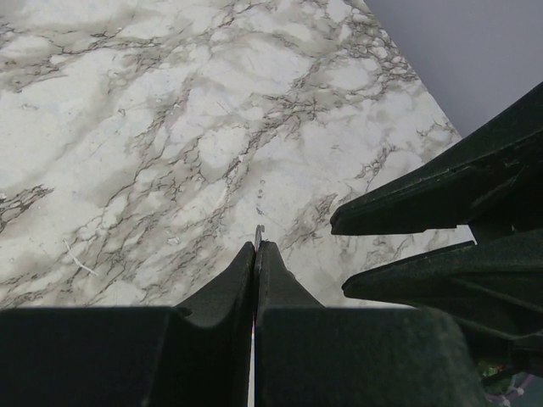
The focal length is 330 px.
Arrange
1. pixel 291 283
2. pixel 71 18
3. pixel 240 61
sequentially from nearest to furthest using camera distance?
pixel 291 283 → pixel 71 18 → pixel 240 61

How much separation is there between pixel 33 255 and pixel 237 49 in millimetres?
324

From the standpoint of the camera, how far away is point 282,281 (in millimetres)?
95

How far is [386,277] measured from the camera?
0.119 metres

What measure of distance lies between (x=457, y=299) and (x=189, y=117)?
32.5cm

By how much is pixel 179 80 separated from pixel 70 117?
12.2 centimetres

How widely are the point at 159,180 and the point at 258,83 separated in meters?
0.183

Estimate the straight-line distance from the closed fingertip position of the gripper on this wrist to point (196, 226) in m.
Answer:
0.206

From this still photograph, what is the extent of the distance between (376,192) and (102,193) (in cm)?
27.1

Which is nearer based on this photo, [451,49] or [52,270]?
[52,270]

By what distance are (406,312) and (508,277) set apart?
10.1cm

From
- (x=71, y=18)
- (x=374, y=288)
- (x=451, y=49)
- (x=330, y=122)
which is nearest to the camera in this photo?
(x=374, y=288)

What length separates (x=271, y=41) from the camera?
1.486ft

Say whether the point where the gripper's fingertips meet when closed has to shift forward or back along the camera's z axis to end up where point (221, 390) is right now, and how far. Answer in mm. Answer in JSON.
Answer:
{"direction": "back", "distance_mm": 91}

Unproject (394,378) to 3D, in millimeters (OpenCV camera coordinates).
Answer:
(11, 15, 29)

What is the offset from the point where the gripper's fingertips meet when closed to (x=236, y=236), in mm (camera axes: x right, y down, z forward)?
(-34, 12, 207)

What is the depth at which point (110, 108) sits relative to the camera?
0.339 m

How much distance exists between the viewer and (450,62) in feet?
1.838

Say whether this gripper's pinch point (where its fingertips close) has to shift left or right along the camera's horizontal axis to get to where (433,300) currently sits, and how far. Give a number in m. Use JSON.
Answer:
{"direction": "right", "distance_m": 0.071}

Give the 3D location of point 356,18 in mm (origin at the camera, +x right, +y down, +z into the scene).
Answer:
(135, -312, 543)

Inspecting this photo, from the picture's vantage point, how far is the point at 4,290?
26.4 centimetres

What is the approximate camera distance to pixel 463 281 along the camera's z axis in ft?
0.381

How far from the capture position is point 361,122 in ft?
1.574

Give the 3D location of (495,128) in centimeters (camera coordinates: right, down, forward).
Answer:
(8.3, -3.0, 12.4)

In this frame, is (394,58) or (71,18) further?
(394,58)

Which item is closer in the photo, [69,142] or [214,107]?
[69,142]

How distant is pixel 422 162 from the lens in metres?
0.510
